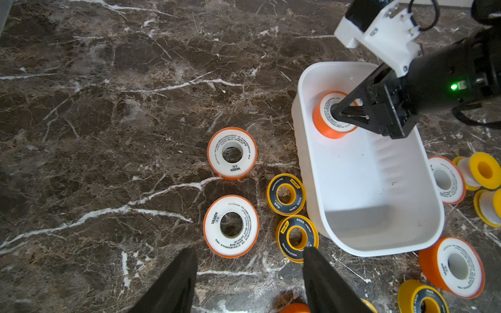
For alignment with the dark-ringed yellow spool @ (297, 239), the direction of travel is right.
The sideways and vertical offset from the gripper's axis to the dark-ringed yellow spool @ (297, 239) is 7 cm right and 12 cm down.
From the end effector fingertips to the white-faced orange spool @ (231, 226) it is 16 cm.
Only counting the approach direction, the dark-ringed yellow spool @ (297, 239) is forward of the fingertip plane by 11 cm.
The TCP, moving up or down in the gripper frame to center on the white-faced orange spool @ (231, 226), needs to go 11 cm down.
